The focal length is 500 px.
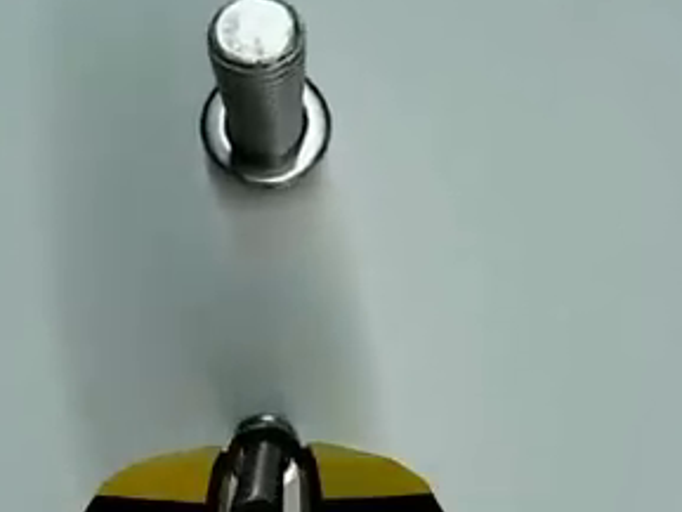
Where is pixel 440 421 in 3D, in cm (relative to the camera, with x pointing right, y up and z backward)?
(3.2, -5.1, -14.7)

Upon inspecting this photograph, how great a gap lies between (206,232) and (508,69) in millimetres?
121

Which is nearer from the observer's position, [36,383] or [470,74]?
[36,383]

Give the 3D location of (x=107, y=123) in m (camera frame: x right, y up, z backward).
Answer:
(-0.076, 0.044, -0.147)

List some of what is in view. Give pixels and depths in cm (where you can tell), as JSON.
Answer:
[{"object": "washer", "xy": [223, 145]}, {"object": "upright threaded stud", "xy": [260, 83], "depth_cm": 9.2}]

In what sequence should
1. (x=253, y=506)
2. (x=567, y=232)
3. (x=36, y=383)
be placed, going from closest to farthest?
(x=253, y=506), (x=36, y=383), (x=567, y=232)

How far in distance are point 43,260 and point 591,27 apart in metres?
0.228

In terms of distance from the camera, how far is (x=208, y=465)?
87 mm

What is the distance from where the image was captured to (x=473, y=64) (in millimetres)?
165

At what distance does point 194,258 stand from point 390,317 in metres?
0.061

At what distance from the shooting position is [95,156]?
0.145 metres

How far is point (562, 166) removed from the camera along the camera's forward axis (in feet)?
0.538

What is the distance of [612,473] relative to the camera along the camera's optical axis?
15.3 cm

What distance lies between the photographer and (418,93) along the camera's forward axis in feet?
0.528

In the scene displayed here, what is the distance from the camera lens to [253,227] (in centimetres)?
14.8

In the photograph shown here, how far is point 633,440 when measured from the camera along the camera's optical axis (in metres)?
0.155

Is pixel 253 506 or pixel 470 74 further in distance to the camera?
pixel 470 74

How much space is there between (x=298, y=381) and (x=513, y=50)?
13.9 centimetres
